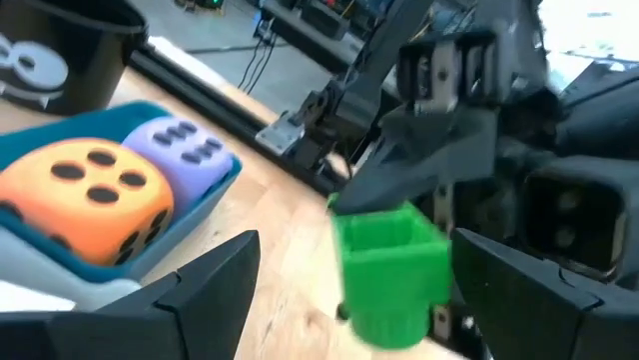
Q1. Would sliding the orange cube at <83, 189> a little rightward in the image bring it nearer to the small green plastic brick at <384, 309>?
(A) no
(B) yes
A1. (B)

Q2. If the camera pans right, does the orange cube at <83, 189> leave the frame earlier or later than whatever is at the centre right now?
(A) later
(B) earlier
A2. (B)

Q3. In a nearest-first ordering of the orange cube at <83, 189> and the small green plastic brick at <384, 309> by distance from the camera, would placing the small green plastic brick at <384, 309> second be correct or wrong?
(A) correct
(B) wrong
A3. (B)

